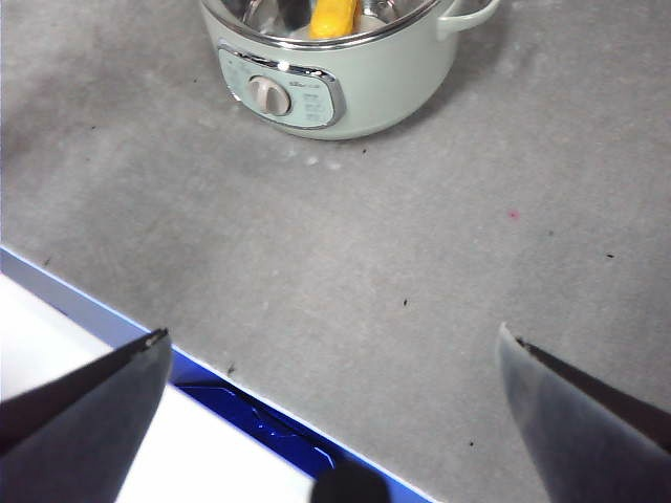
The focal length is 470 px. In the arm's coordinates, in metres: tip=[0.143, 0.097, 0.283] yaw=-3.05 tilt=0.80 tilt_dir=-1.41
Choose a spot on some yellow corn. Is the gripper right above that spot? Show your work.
Yellow corn: pixel (331, 21)
Going straight down, the gripper lands at: (361, 423)
Offset right in the image ≈ -0.024 m
Offset up in the image ≈ 0.339 m
Image right, in the arm's axes = (cos(yaw), sin(yaw)) = (cos(-3.05), sin(-3.05)) = (-0.996, -0.091)
Image up, in the arm's axes = (-sin(yaw), cos(yaw)) = (0.091, -0.996)
Move = offset right × image right + offset up × image up = -0.024 × (-0.996, -0.091) + 0.339 × (0.091, -0.996) = (0.055, -0.335) m
Goal = tip + move = (0.143, 0.097) + (0.055, -0.335) = (0.198, -0.238) m
Length of the move = √(0.055² + (-0.335)²) = 0.339 m
Lined up (within 0.02 m)? 0.339 ≥ 0.02, so no
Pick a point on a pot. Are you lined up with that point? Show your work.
Pot: pixel (350, 86)
Going straight down, the gripper lands at: (361, 423)
Offset right in the image ≈ -0.006 m
Offset up in the image ≈ 0.258 m
Image right, in the arm's axes = (cos(yaw), sin(yaw)) = (cos(-3.05), sin(-3.05)) = (-0.996, -0.091)
Image up, in the arm's axes = (-sin(yaw), cos(yaw)) = (0.091, -0.996)
Move = offset right × image right + offset up × image up = -0.006 × (-0.996, -0.091) + 0.258 × (0.091, -0.996) = (0.029, -0.256) m
Goal = tip + move = (0.143, 0.097) + (0.029, -0.256) = (0.172, -0.159) m
Length of the move = √(0.029² + (-0.256)²) = 0.258 m
Lined up (within 0.02 m)? 0.258 ≥ 0.02, so no
